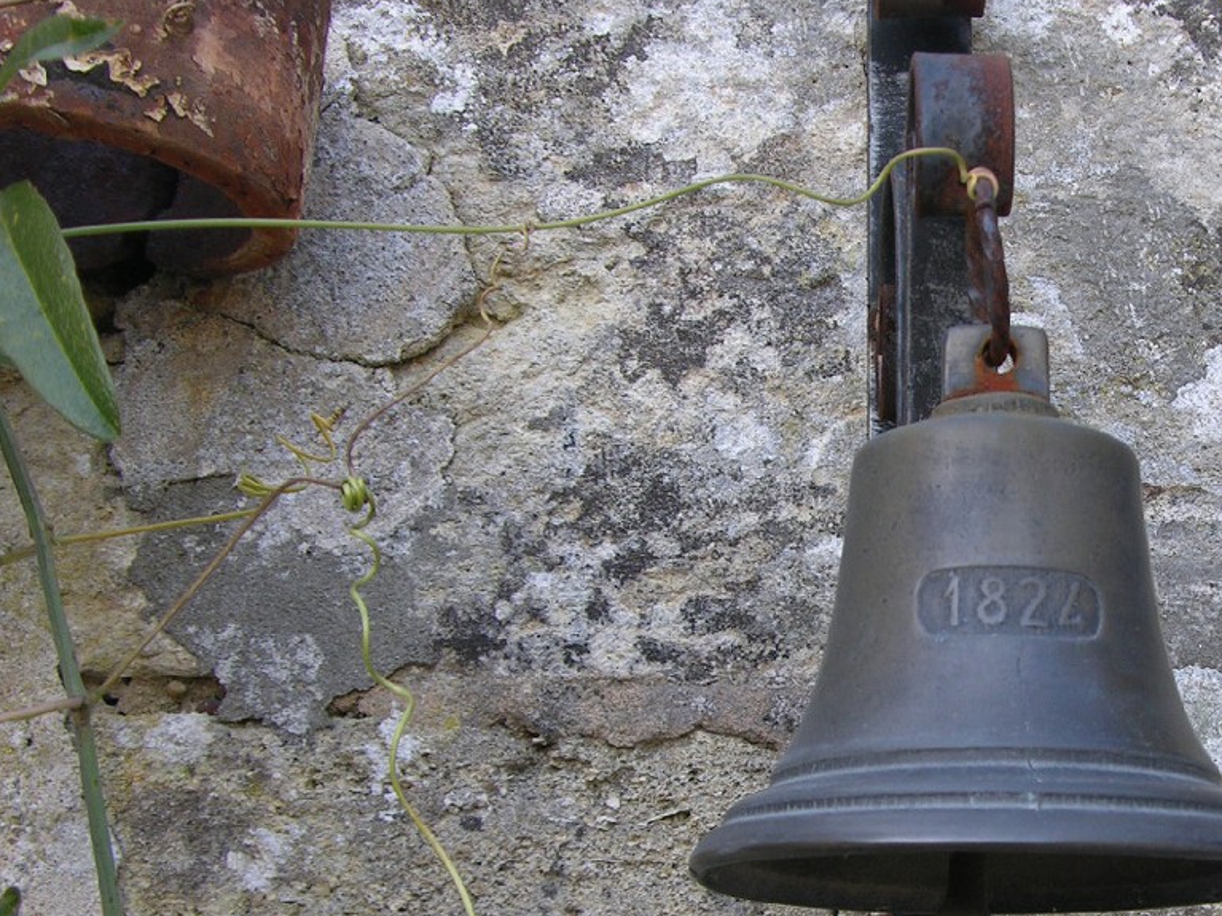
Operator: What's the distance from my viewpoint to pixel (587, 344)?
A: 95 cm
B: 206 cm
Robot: A
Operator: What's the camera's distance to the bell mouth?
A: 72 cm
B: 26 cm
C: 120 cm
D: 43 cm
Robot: A
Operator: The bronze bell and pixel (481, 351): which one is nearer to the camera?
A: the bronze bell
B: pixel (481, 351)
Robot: A
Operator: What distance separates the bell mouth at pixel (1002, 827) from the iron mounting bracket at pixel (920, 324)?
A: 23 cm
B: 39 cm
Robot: A
